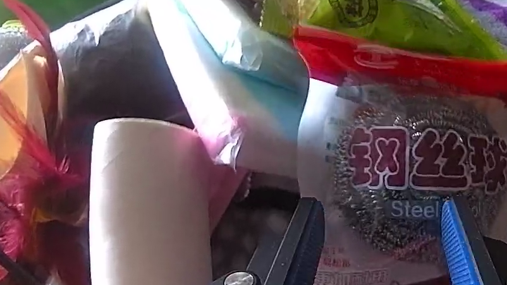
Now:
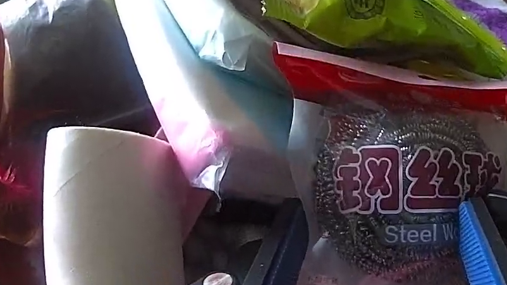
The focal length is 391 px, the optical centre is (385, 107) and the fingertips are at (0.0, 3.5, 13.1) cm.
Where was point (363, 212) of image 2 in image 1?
[372, 187]
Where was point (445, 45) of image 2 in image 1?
[432, 47]
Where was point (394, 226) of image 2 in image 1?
[400, 201]
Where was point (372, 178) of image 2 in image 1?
[381, 156]
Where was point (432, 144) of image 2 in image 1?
[438, 126]
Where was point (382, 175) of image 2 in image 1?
[390, 154]
